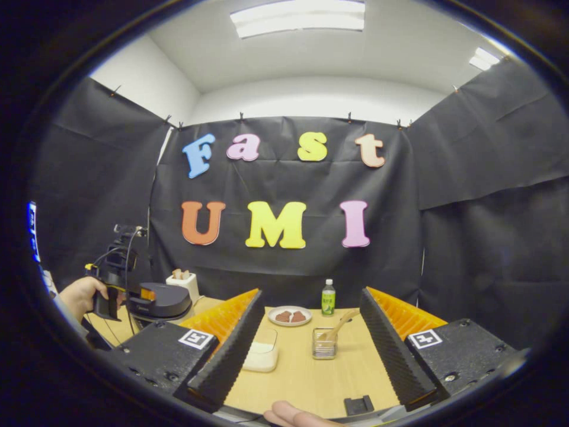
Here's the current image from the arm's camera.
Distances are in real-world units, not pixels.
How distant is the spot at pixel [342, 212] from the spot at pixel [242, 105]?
1555 millimeters
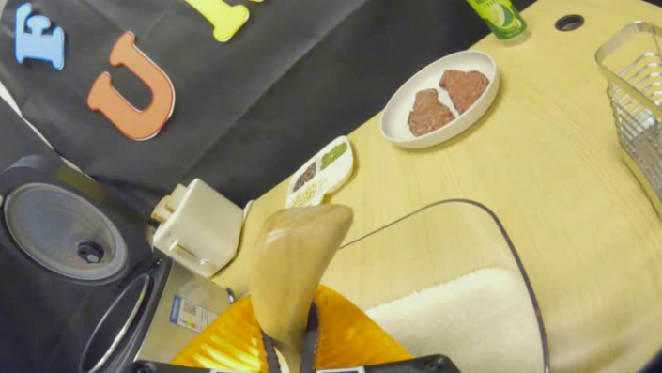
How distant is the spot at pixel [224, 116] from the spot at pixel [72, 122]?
591 millimeters
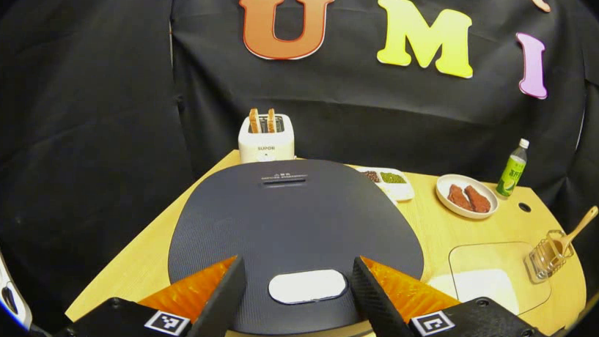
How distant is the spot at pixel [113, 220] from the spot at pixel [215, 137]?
507 millimeters
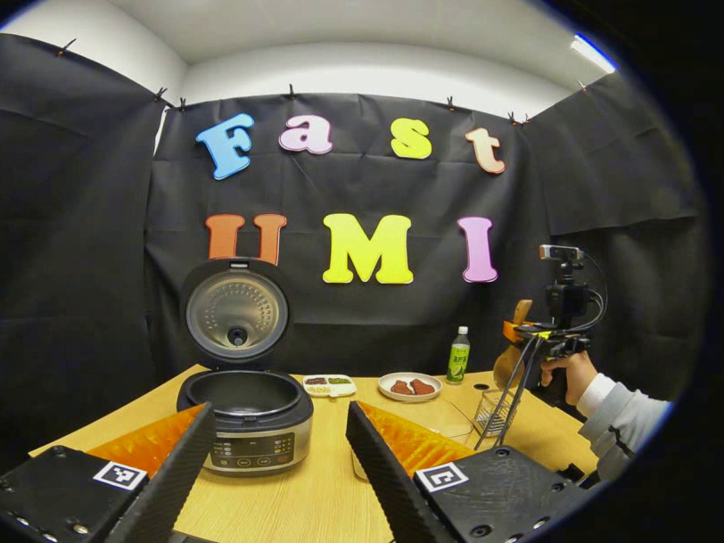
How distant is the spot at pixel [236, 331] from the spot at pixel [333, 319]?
511 millimeters
